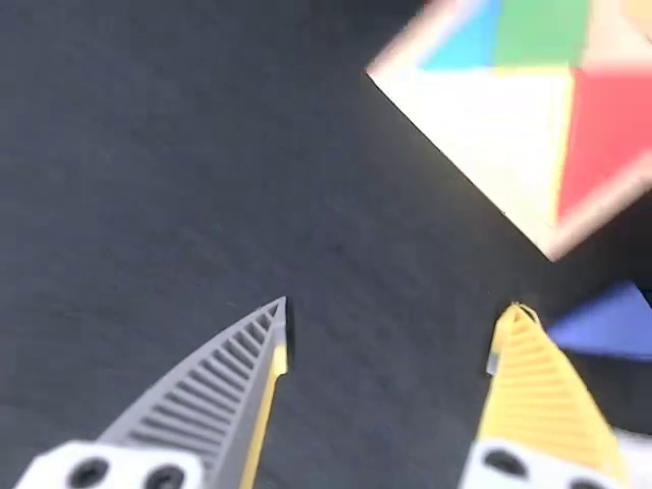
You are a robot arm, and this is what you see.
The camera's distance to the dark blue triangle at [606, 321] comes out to 22.4 cm.
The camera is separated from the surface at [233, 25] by 21.0 cm.
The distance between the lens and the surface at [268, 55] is 21.2 cm.
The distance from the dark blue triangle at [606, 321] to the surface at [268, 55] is 20.4 cm.
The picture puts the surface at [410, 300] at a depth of 23.2 cm.
